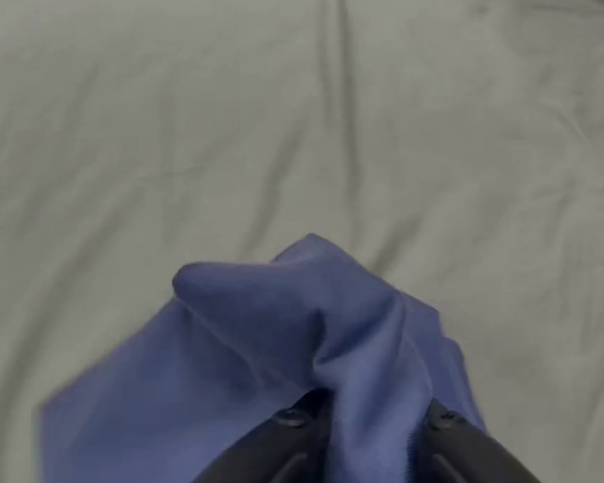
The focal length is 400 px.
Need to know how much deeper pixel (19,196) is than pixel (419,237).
41 mm

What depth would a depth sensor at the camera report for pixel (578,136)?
293 mm

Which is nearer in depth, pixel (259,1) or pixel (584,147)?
pixel (584,147)

